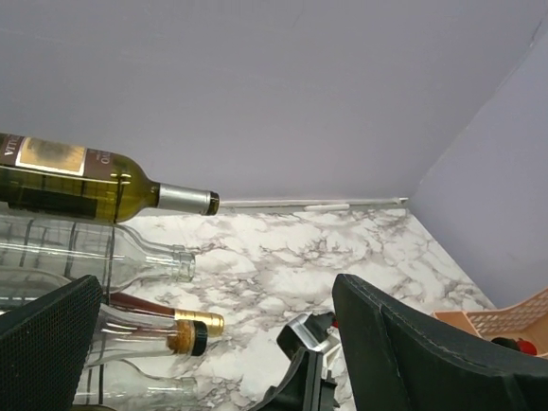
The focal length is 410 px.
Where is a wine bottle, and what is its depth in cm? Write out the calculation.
Location: (41, 175)
Opposite edges: (57, 214), (69, 145)
Span in pixels = sqrt((69 - 57)**2 + (214 - 145)**2) = 70 px
Real span ~ 7.0 cm
Distance = focal length * real span / span in pixels = 410 * 7.0 / 70 = 41.0 cm
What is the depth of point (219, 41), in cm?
51.2
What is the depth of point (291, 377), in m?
0.292
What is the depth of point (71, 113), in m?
0.510
